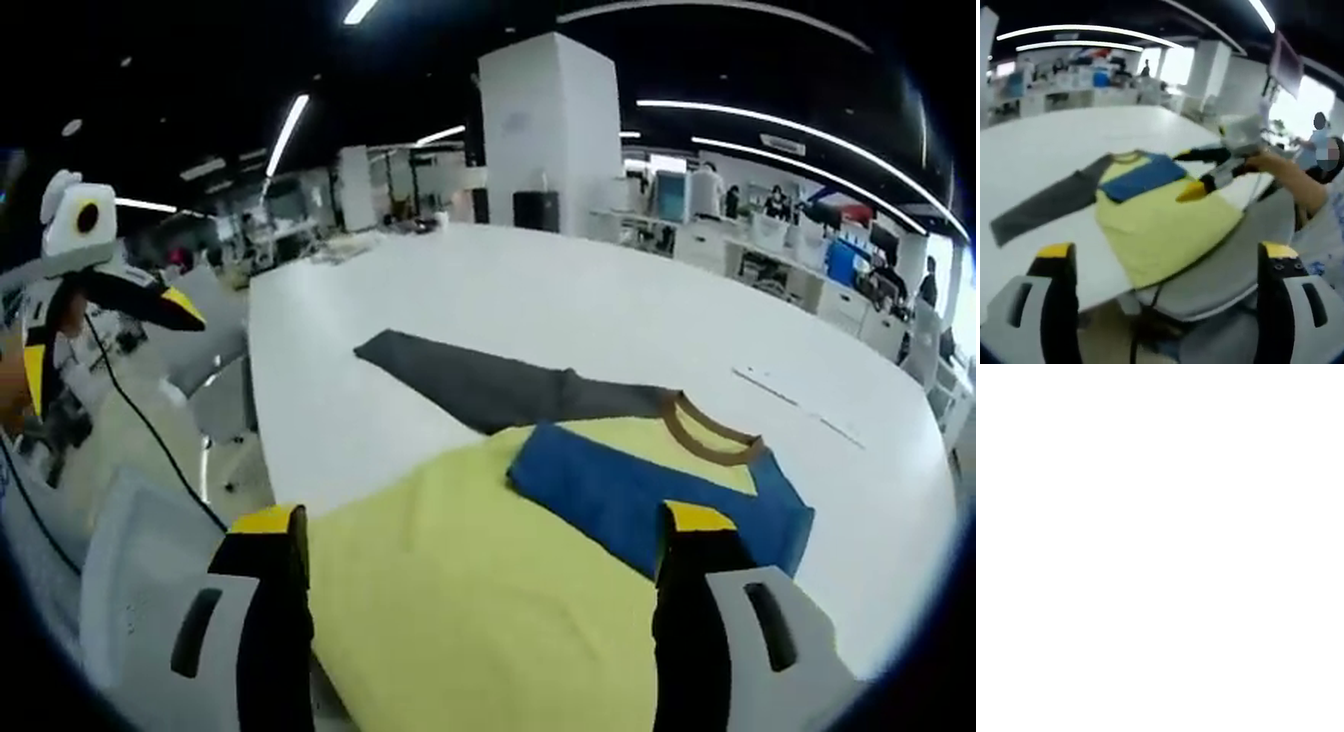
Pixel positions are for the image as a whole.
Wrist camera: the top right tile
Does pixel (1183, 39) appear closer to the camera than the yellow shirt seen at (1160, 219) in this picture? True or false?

false

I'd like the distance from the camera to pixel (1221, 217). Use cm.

43.1 centimeters

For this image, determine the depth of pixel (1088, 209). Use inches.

14.3 inches

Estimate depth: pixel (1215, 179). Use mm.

238 millimeters

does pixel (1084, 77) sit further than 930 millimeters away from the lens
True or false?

true

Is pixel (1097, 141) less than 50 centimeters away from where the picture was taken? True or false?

false

